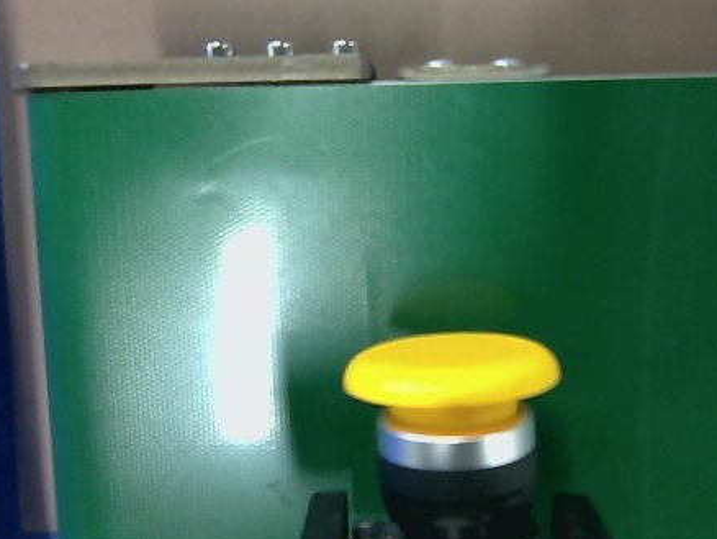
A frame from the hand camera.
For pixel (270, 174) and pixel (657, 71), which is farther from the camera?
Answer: pixel (657, 71)
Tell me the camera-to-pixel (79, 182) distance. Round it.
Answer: 0.17 m
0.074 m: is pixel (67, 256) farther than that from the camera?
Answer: yes
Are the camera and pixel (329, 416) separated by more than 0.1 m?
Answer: yes
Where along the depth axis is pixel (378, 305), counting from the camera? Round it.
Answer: 0.17 m
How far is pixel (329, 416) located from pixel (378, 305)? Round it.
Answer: 0.03 m
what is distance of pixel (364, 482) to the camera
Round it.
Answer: 0.18 m
